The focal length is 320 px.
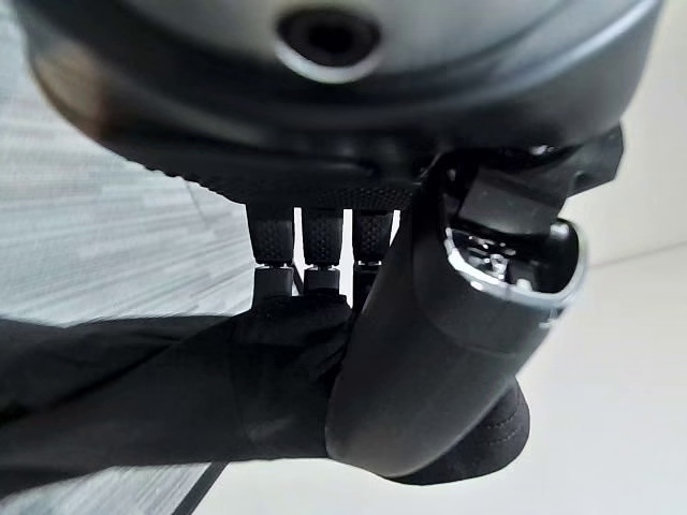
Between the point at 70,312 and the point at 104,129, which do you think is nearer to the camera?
the point at 104,129

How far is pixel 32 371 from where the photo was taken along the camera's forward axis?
0.364ft

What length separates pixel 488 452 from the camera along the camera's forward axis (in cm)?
9.3

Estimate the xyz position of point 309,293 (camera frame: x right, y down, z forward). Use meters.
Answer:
(-0.021, 0.010, 0.140)

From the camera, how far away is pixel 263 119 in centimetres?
5.1

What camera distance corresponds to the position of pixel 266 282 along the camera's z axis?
0.14 metres

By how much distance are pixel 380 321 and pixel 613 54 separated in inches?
2.16

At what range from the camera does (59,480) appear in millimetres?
121

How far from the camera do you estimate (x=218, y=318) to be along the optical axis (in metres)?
0.13

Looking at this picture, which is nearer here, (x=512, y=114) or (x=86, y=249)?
(x=512, y=114)

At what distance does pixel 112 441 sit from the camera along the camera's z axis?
109 millimetres

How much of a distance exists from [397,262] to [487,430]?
61 mm

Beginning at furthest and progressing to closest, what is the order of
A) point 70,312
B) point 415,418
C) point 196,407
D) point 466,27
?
point 70,312, point 196,407, point 415,418, point 466,27

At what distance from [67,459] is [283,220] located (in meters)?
0.11

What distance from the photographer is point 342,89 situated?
0.05m

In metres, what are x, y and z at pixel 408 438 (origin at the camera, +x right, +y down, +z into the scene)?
(0.012, 0.040, 0.078)

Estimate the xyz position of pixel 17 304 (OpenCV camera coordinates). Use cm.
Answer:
(-54.5, 5.5, 51.2)

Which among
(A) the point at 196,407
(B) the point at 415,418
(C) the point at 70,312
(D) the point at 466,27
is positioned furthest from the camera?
(C) the point at 70,312

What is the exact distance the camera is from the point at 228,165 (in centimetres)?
6.1

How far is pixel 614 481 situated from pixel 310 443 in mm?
544

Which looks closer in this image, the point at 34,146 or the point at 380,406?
the point at 380,406

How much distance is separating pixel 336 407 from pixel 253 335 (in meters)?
0.04

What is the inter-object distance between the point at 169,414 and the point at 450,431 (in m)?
0.10
